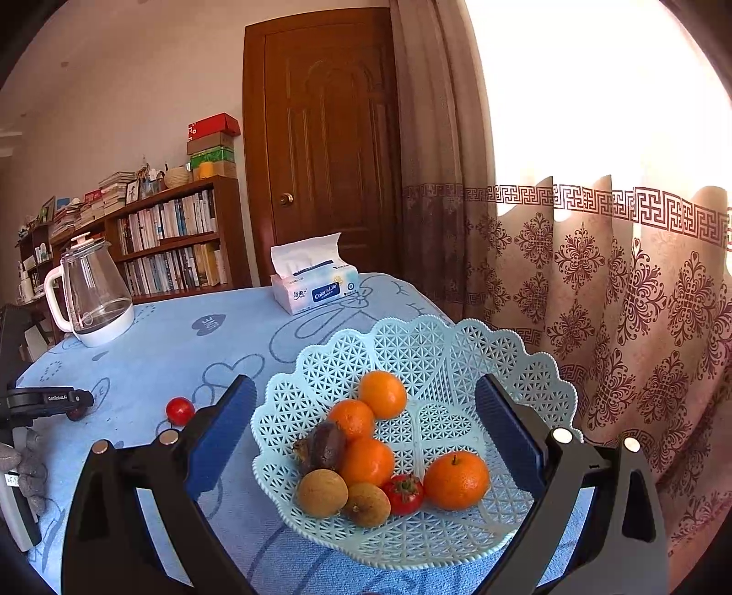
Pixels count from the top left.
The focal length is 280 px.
In this photo, does the spot at x=210, y=494 lie less than 9 cm from the point the shot was taken from? (yes/no)
no
In this photo, does the spot at x=352, y=69 lie less than 80 cm from the point the shot was taken from? (yes/no)
no
In this photo, does the spot at x=320, y=461 lie less than 31 cm from the point the shot was taken from? (yes/no)
yes
In this photo, does the spot at x=218, y=446 lie less than 3.6 cm from the point the shot was taken from? (yes/no)
no
In this photo, does the spot at x=344, y=305 lie less than 63 cm from the point the shot was taken from? (yes/no)
yes
In this photo, does the spot at x=295, y=404 lie less than 40 cm from the point the shot was taken from? (yes/no)
yes
